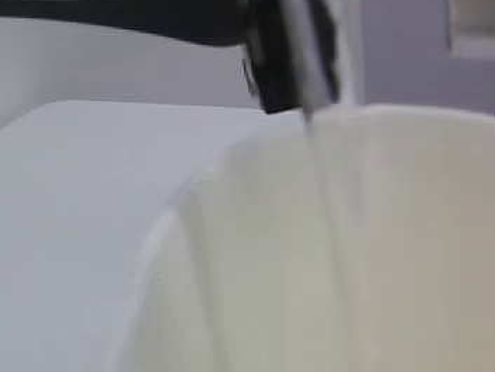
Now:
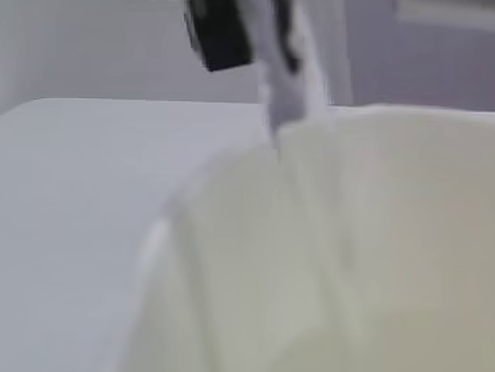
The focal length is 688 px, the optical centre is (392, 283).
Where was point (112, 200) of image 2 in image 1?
[133, 205]
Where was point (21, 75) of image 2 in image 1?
[45, 80]
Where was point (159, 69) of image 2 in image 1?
[178, 76]
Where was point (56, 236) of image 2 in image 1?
[78, 240]
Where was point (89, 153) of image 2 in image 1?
[110, 159]
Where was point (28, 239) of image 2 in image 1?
[50, 242]
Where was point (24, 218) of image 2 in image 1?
[46, 221]
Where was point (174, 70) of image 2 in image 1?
[193, 78]
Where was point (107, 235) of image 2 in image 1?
[127, 239]
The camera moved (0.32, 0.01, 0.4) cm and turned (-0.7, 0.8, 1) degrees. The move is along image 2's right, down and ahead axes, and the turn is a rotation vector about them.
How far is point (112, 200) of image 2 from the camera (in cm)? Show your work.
Same point in image 1: (133, 205)
Lens distortion: small
Without the rotation = (133, 205) rotated by (0.7, -0.8, -1) degrees = (120, 201)
Parallax in x = 120 - 112 = 8 px, too small to triangulate
Depth: about 48.7 cm
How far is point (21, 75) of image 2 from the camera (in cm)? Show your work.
Same point in image 1: (45, 80)
Lens distortion: small
Without the rotation = (45, 80) rotated by (0.7, -0.8, -1) degrees = (28, 76)
Parallax in x = 28 - 21 = 7 px, too small to triangulate
Depth: about 64.1 cm
